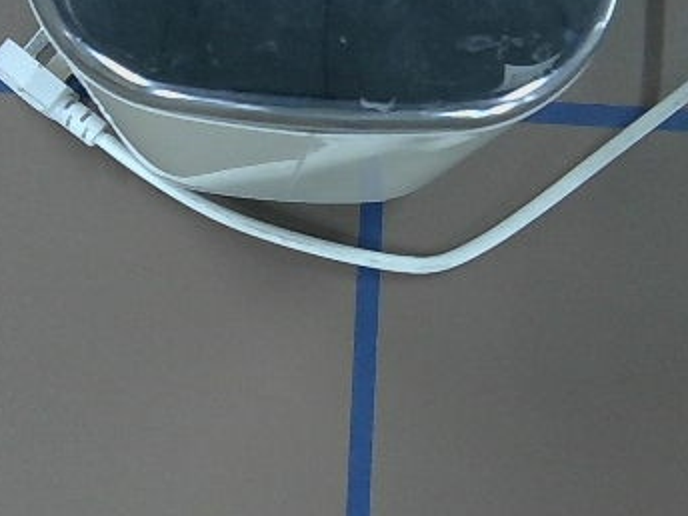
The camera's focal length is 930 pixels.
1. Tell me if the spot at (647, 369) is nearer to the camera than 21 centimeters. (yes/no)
no
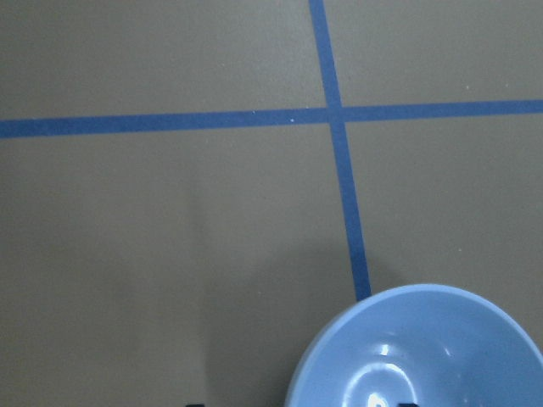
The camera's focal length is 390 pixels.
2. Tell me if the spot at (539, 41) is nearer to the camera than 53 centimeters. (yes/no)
yes
